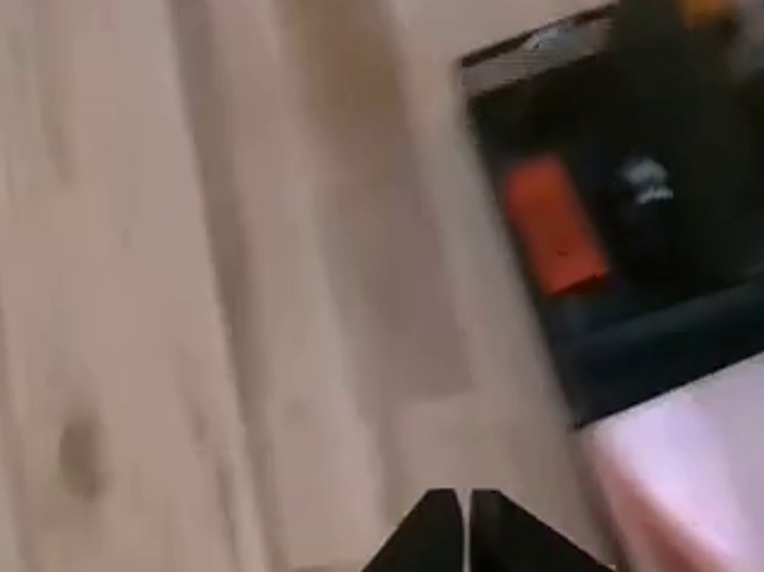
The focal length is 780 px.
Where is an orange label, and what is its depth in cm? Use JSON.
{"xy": [547, 216], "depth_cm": 27.0}
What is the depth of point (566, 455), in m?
0.270
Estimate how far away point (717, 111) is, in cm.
19.8
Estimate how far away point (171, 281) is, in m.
0.295
